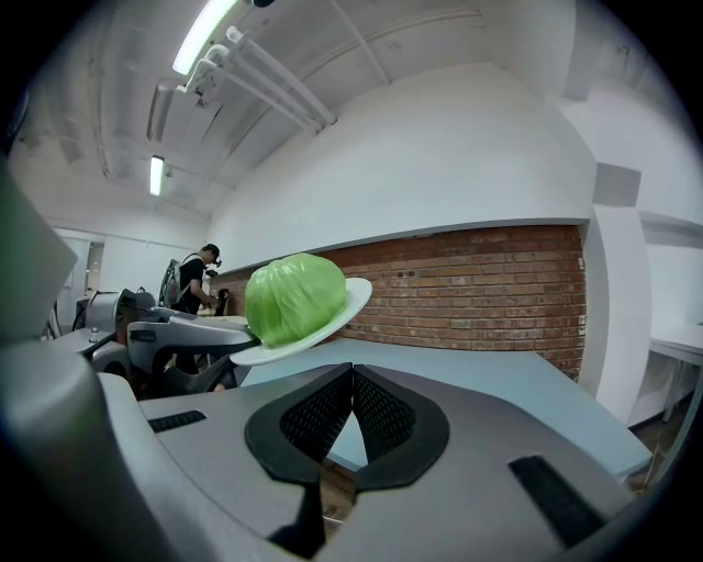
How much distance separates the camera from the table @ column 494, row 384? (in millimeters)
397

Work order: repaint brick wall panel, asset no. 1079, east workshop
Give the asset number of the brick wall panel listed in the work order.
asset no. 1079

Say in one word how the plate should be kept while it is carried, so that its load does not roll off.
level

Let me know whether the cabbage @ column 291, row 295 is farther from the camera than 200 millimeters.
No

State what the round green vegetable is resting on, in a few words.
a white plate

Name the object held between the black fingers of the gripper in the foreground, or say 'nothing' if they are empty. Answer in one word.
nothing

